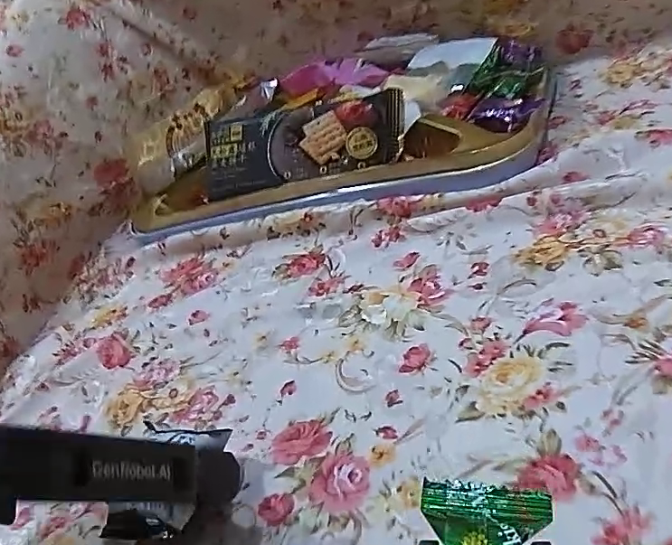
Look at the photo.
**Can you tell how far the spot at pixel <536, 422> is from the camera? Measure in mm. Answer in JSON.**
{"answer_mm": 244}

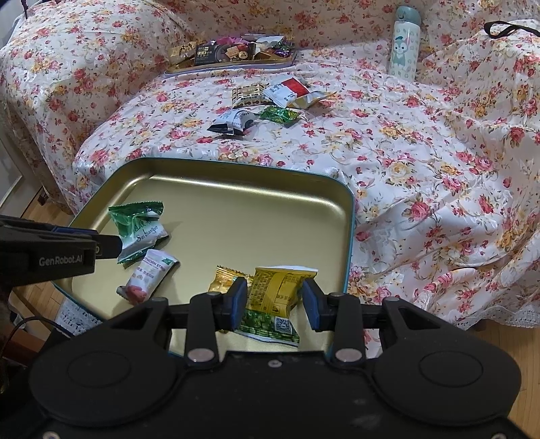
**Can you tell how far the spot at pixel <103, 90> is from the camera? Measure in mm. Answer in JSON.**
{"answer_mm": 403}

